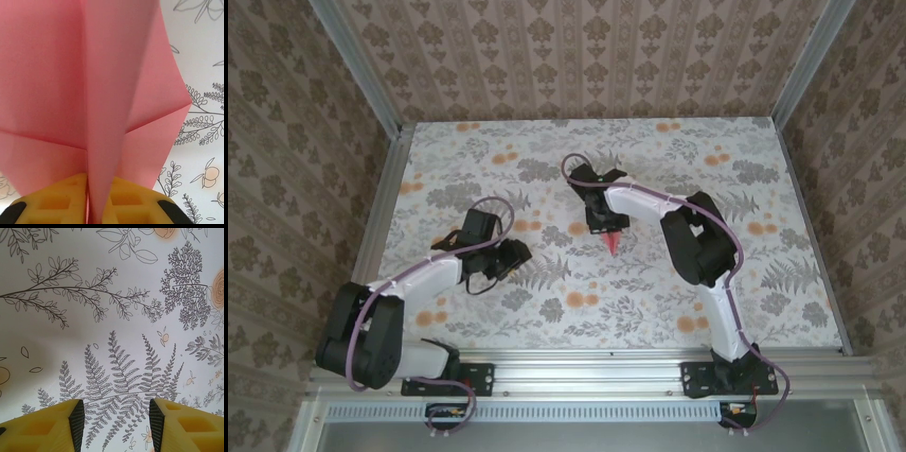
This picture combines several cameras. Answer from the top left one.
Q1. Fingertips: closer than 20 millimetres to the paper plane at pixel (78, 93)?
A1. no

